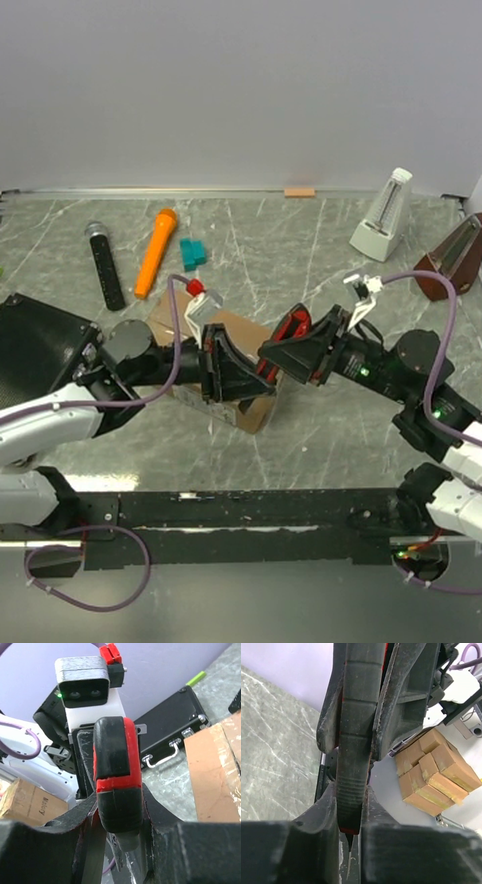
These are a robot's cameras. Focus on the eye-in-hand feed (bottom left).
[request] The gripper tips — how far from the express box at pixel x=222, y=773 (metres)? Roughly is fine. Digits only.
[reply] 0.23
